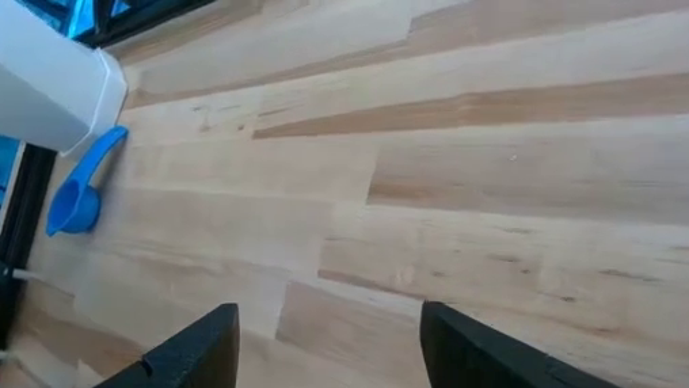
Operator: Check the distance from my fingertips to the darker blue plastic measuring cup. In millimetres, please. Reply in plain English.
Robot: 428 mm from the fingertips.
